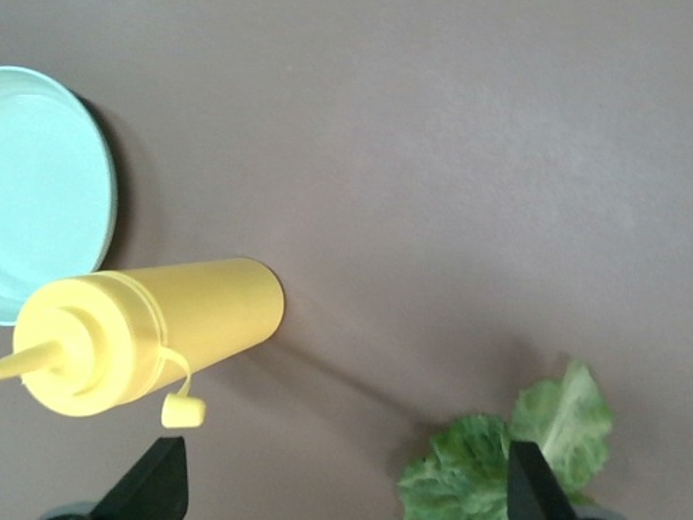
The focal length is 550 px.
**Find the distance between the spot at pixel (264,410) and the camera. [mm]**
approx. 402 mm

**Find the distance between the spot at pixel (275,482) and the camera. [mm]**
approx. 402 mm

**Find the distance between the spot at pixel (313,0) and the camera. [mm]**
approx. 378 mm

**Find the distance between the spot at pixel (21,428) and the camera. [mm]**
approx. 478 mm

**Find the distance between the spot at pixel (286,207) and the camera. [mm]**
approx. 390 mm

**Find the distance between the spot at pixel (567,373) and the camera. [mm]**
approx. 306 mm

